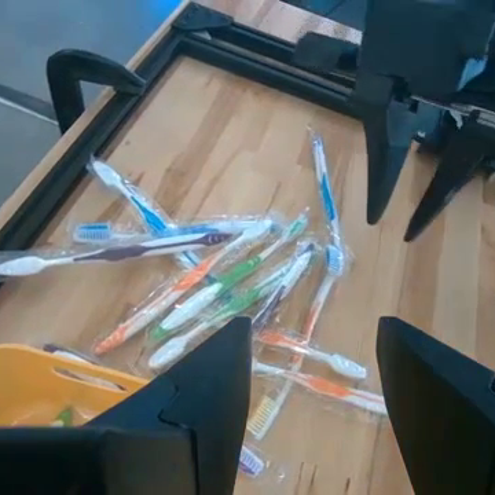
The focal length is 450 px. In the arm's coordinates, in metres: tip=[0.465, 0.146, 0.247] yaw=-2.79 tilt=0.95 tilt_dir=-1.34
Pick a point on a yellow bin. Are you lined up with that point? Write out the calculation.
Yellow bin: at (8, 385)
Going straight down, the gripper lands at: (239, 474)
Gap right in the image: about -0.154 m
Gap up in the image: about 0.043 m
Image right, in the arm's axes = (cos(yaw), sin(yaw)) = (cos(-2.79), sin(-2.79)) = (-0.939, -0.344)
Image up, in the arm's axes = (-sin(yaw), cos(yaw)) = (0.344, -0.939)
Move = gap right * image right + gap up * image up = -0.154 * (-0.939, -0.344) + 0.043 * (0.344, -0.939) = (0.159, 0.013) m
New position = tip + move = (0.465, 0.146) + (0.159, 0.013) = (0.624, 0.159) m
Distance to move = sqrt(0.159^2 + 0.013^2) = 0.160 m
Lined up (within 0.02 m)? 0.160 >= 0.02, so no
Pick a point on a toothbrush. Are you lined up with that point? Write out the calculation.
Toothbrush: at (146, 315)
Going straight down, the gripper lands at: (239, 474)
Gap right in the image: about -0.081 m
Gap up in the image: about 0.111 m
Image right, in the arm's axes = (cos(yaw), sin(yaw)) = (cos(-2.79), sin(-2.79)) = (-0.939, -0.344)
Image up, in the arm's axes = (-sin(yaw), cos(yaw)) = (0.344, -0.939)
Move = gap right * image right + gap up * image up = -0.081 * (-0.939, -0.344) + 0.111 * (0.344, -0.939) = (0.114, -0.076) m
New position = tip + move = (0.465, 0.146) + (0.114, -0.076) = (0.579, 0.070) m
Distance to move = sqrt(0.114^2 + (-0.076)^2) = 0.137 m
Lined up (within 0.02 m)? 0.137 >= 0.02, so no
